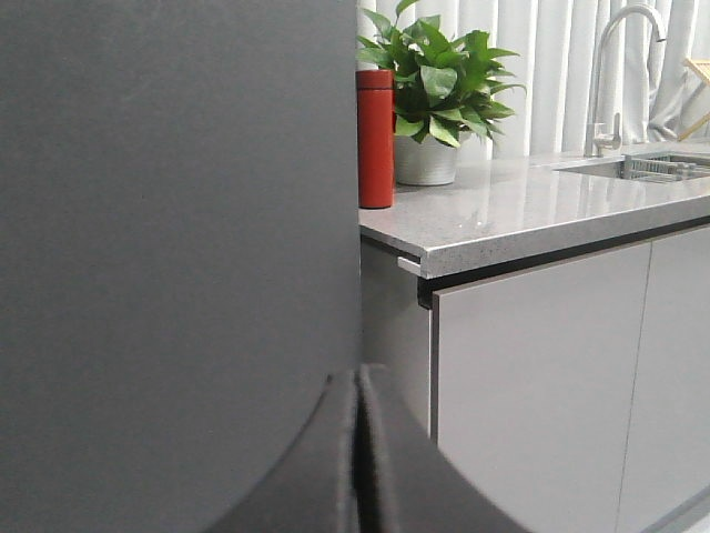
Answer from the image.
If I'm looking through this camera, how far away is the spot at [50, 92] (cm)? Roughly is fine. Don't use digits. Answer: forty-four centimetres
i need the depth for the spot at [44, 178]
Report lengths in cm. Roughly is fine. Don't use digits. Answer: forty-five centimetres
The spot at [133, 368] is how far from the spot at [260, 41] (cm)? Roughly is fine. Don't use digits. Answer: thirty-four centimetres
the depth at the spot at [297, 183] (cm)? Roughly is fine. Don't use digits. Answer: sixty-one centimetres
